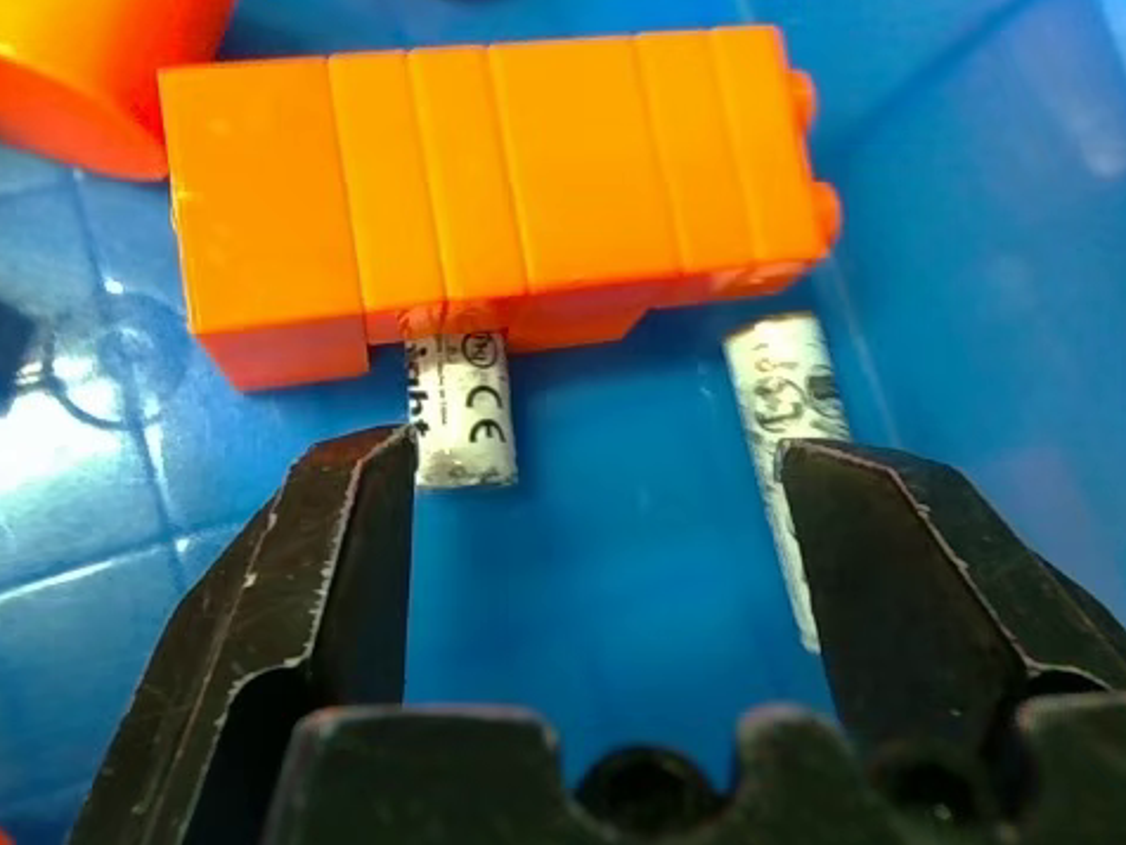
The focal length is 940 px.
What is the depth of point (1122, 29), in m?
0.13
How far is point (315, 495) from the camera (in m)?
0.09
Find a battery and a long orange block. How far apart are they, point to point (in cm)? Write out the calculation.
Battery: at (460, 410), depth ≈ 11.7 cm
Long orange block: at (493, 195), depth ≈ 10.4 cm
Difference in the image plane ≈ 2.4 cm
Depth difference = 11.7 - 10.4 = 1.3 cm
Total distance = √(difference in the image plane² + depth difference²) = √(2.4² + 1.3²) = 2.7 cm
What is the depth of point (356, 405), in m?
0.13
